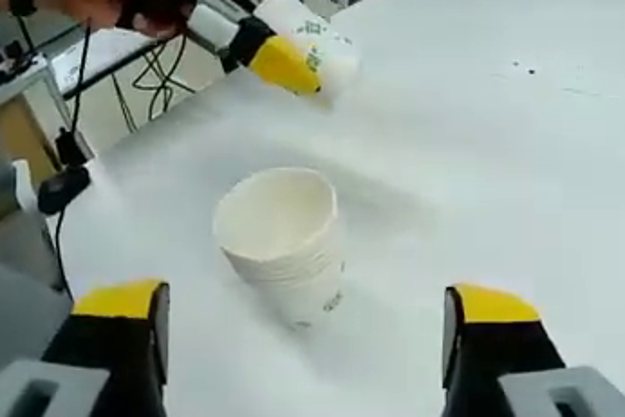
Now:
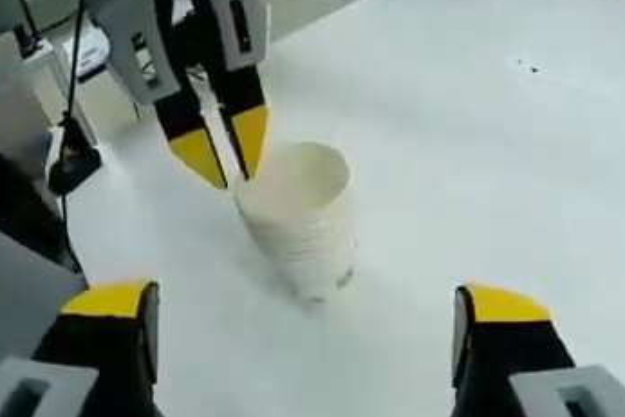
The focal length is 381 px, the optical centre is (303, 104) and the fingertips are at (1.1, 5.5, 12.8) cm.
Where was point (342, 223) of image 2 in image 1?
[323, 246]
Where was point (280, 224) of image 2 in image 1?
[261, 257]
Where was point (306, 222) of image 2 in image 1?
[288, 253]
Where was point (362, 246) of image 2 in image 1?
[351, 263]
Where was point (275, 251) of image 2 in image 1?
[258, 280]
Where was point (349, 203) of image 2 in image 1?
[333, 230]
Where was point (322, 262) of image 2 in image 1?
[308, 288]
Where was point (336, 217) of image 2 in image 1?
[316, 241]
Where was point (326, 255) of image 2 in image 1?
[311, 281]
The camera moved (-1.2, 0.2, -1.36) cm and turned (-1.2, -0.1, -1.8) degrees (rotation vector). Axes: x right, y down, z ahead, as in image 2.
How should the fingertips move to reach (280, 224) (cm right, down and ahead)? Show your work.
Same point in image 1: (261, 257)
Lens distortion: too large to triangulate
Depth by eye ≈ 20.0 cm
Right of the camera ≈ -1.2 cm
Down from the camera ≈ 6.6 cm
From the fingertips = (right, down, depth) - fingertips = (-1.2, 6.6, 20.0) - (1.1, 5.5, 12.8) = (-2.3, 1.1, 7.2) cm
If I closed now, would that point be between the fingertips? no
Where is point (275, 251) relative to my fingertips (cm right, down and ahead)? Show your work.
Same point in image 1: (258, 280)
Lens distortion: too large to triangulate
Depth by eye ≈ 21.6 cm
Right of the camera ≈ -1.7 cm
Down from the camera ≈ 8.8 cm
From the fingertips = (right, down, depth) - fingertips = (-1.7, 8.8, 21.6) - (1.1, 5.5, 12.8) = (-2.8, 3.3, 8.8) cm
If I closed now, would that point be between the fingertips? no
